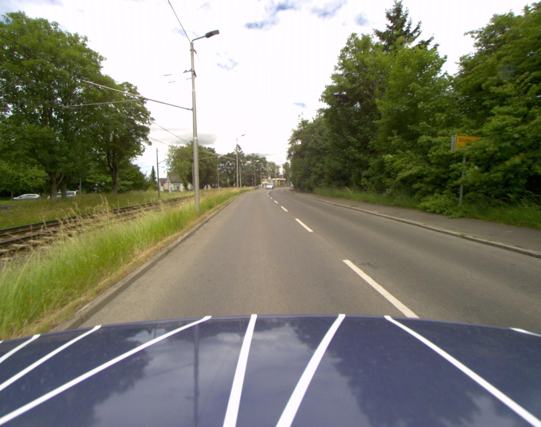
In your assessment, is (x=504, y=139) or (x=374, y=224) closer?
(x=504, y=139)

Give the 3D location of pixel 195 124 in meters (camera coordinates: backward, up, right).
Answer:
(-11.65, 4.16, -3.58)

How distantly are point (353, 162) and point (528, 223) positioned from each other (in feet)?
44.7

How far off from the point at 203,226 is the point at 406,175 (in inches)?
365

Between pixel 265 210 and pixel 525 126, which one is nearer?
pixel 525 126

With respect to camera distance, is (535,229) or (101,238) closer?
(101,238)

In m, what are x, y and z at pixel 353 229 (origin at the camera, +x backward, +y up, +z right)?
(-9.31, -0.51, 2.82)

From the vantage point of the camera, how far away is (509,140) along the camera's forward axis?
25.7ft

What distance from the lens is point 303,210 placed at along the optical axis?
15.4 m

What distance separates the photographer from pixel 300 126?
3726 centimetres

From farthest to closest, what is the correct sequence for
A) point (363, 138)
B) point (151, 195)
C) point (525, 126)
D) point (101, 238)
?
point (151, 195) > point (363, 138) > point (525, 126) > point (101, 238)

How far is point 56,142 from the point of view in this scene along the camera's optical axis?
20.9 m

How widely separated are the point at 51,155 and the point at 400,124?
25.9 metres

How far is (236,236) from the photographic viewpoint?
8.23 m

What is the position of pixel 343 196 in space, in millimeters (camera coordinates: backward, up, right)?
(-21955, 1453, 5976)

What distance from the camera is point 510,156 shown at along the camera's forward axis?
26.1 feet

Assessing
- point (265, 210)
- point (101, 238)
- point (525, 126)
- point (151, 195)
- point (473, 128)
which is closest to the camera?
point (101, 238)

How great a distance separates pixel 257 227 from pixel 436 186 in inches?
326

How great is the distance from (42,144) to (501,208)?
91.1 feet

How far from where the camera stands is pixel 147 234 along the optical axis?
22.3 feet

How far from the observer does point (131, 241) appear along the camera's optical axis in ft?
20.5

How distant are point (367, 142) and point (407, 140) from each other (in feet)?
17.0

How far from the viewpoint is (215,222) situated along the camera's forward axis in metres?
11.2
